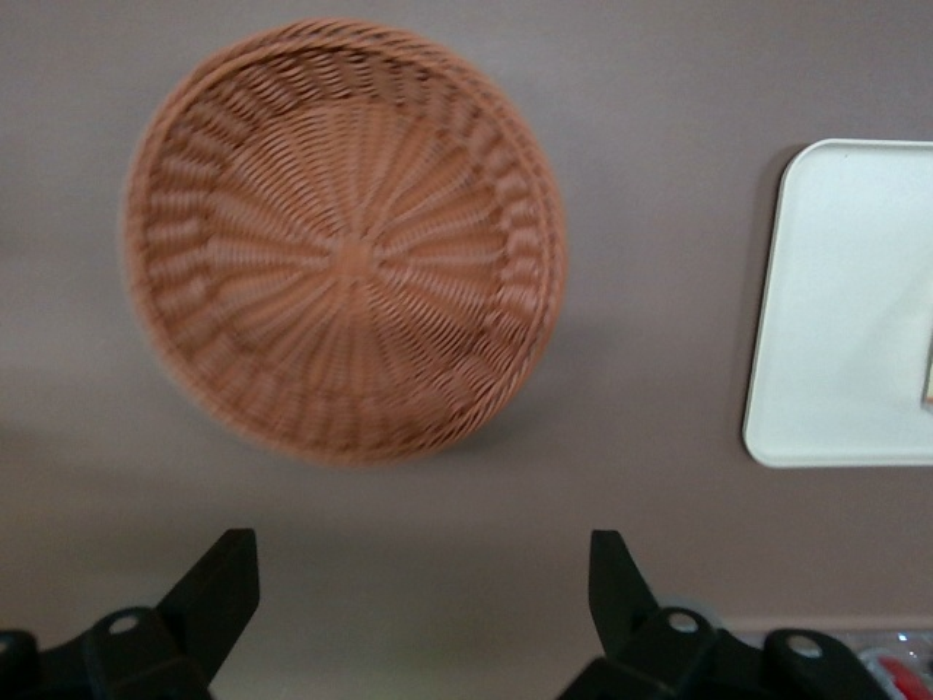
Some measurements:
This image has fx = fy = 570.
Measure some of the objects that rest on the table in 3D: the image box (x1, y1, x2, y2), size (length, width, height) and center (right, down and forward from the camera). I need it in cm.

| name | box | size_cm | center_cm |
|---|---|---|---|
| round wicker basket | [124, 20, 566, 464] | [28.2, 28.2, 5.8] | [-8.1, -6.5, 40.4] |

